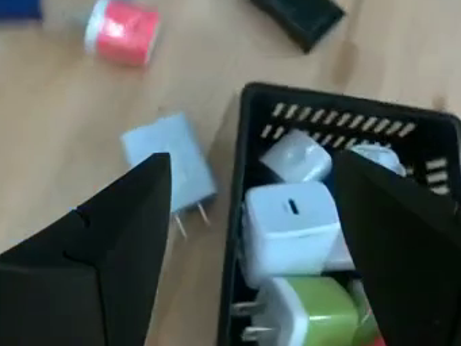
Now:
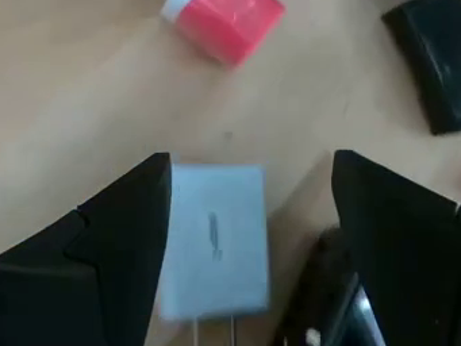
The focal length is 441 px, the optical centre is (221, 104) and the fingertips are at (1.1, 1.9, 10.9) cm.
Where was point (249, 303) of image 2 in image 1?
[206, 192]
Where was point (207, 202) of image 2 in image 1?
[155, 144]
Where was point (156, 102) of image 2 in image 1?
[107, 105]
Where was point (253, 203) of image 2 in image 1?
[184, 134]
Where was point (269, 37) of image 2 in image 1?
[166, 38]
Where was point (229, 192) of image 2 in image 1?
[167, 134]
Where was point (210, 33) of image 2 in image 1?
[118, 50]
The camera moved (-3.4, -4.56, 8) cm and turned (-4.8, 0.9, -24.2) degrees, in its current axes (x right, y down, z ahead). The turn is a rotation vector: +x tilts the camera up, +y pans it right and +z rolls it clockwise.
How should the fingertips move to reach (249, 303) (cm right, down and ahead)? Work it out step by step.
Match in image 1: (206, 192)
Lens distortion: small
Without the rotation = (206, 192) rotated by (4.8, -0.9, 24.2) degrees = (173, 140)
Shift in y = 140 − 303 = -163 px
Pixels from centre = 140 − 104 = 36 px
Depth = (focal length × move down − pixels from centre × move ahead) / shift = (441 × (-4.56) − 36 × 8) / (-163) = (-2010.96 − 288) / (-163) = -2298.96 / (-163) = 14.1 cm
Right of the camera = (x − centre x) × depth / focal length = (249 − 221) × 14.1 / 441 = 0.9 cm
Down from the camera = (y − centre y) × depth / focal length = (303 − 104) × 14.1 / 441 = 6.4 cm
Offset = (right, down, depth) − fingertips = (0.9, 6.4, 14.1) − (1.1, 1.9, 10.9) = (-0.2, 4.5, 3.2) cm
Between the fingers? no
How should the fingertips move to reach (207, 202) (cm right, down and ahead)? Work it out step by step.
Match in image 1: (155, 144)
Lens distortion: small
Without the rotation = (155, 144) rotated by (4.8, -0.9, 24.2) degrees = (145, 76)
Shift in y = 76 − 202 = -126 px
Pixels from centre = 76 − 104 = -28 px
Depth = (focal length × move down − pixels from centre × move ahead) / shift = (441 × (-4.56) − (-28) × 8) / (-126) = (-2010.96 − (-224)) / (-126) = -1786.96 / (-126) = 14.2 cm
Right of the camera = (x − centre x) × depth / focal length = (207 − 221) × 14.2 / 441 = -0.5 cm
Down from the camera = (y − centre y) × depth / focal length = (202 − 104) × 14.2 / 441 = 3.2 cm
Offset = (right, down, depth) − fingertips = (-0.5, 3.2, 14.2) − (1.1, 1.9, 10.9) = (-1.6, 1.3, 3.3) cm
Between the fingers? no
